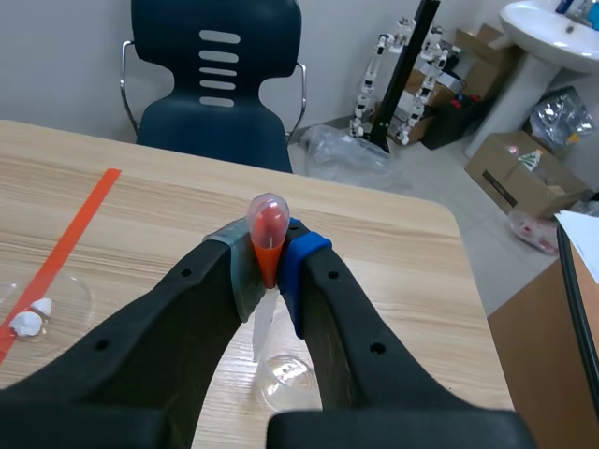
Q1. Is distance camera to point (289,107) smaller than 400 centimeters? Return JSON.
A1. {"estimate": true}

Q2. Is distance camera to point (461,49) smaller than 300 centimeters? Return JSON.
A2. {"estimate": true}

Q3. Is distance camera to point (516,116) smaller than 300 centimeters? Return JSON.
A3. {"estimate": true}

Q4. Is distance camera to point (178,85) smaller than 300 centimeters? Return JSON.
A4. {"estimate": true}

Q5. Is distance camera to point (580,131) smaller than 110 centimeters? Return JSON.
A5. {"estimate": false}

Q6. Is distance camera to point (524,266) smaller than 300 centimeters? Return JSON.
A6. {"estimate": true}

